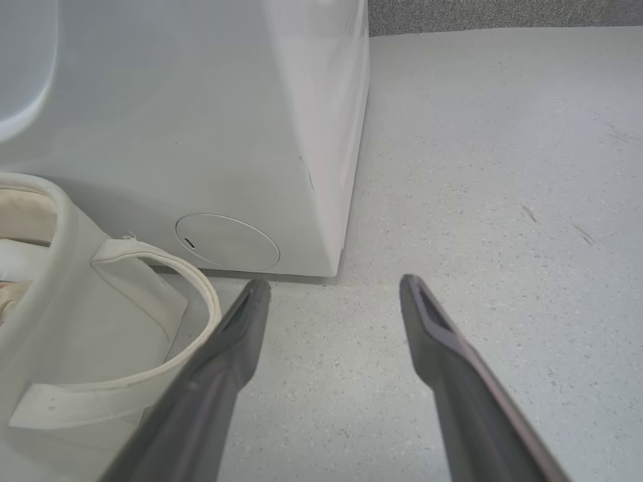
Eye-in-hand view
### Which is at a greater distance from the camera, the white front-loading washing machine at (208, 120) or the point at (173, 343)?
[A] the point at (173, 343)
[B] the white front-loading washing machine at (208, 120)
[A]

